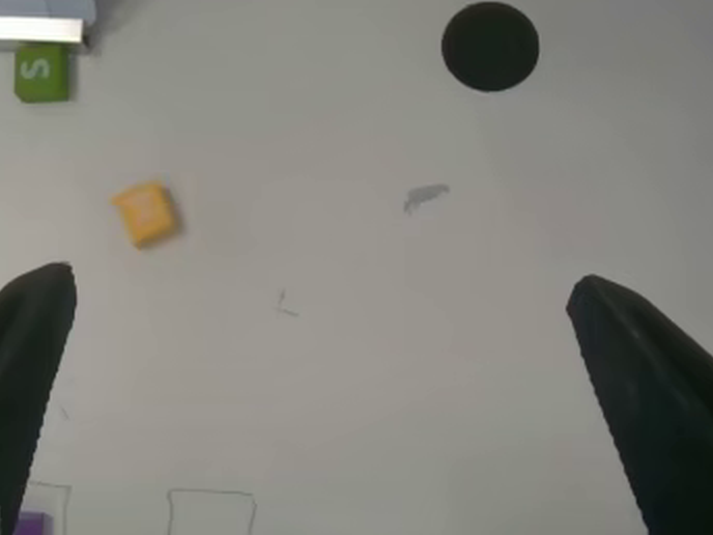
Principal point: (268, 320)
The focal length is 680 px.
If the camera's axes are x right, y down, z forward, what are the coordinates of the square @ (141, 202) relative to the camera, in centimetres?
(-7.4, -7.0, 39.5)
